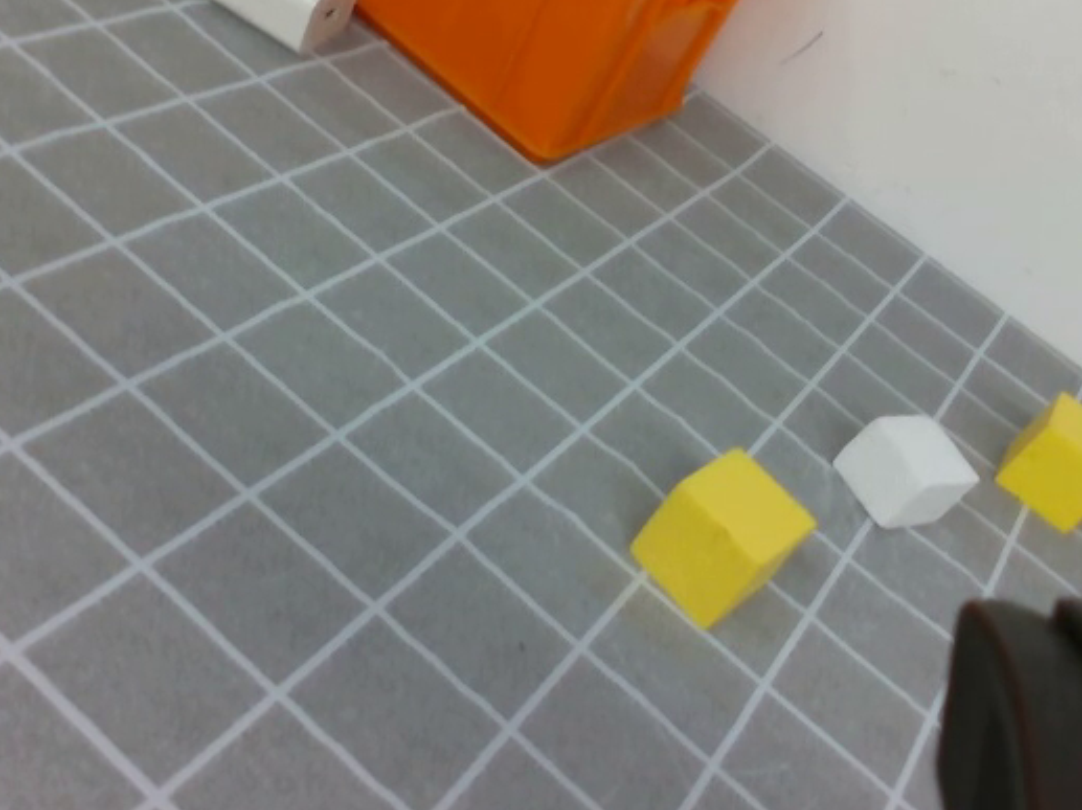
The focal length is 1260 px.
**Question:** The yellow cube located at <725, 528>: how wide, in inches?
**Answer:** Roughly 1.9 inches.

